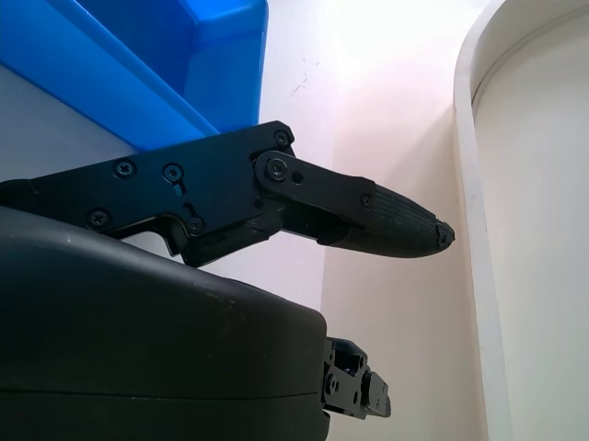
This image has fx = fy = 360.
How much distance separates the camera from the surface at (x=86, y=18)? Answer: 0.148 m.
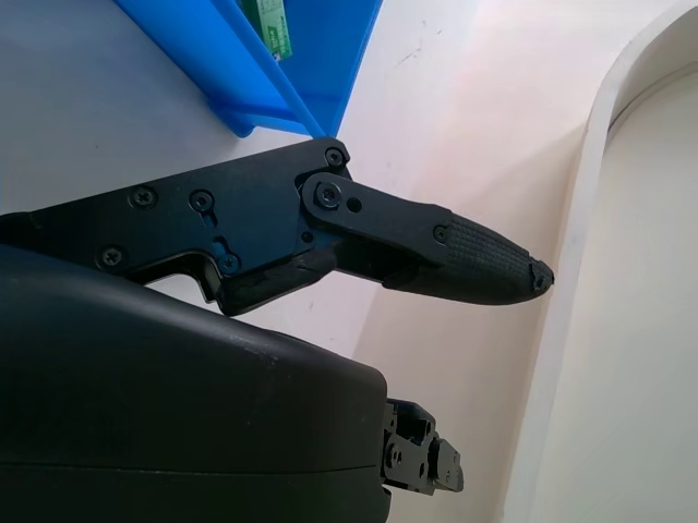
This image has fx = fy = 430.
How much distance separates the camera from the surface at (x=309, y=43)? Answer: 0.286 m.
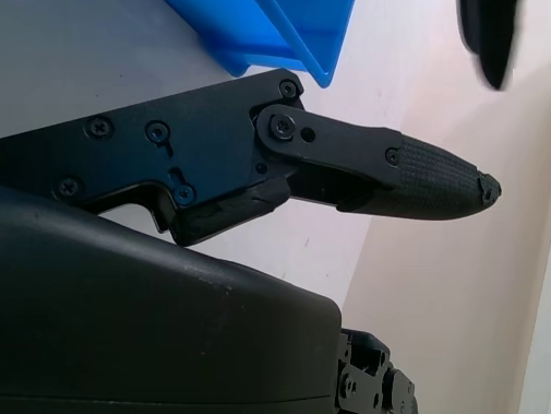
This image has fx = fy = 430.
How much distance separates the camera from the surface at (x=397, y=77)? Answer: 0.570 m.
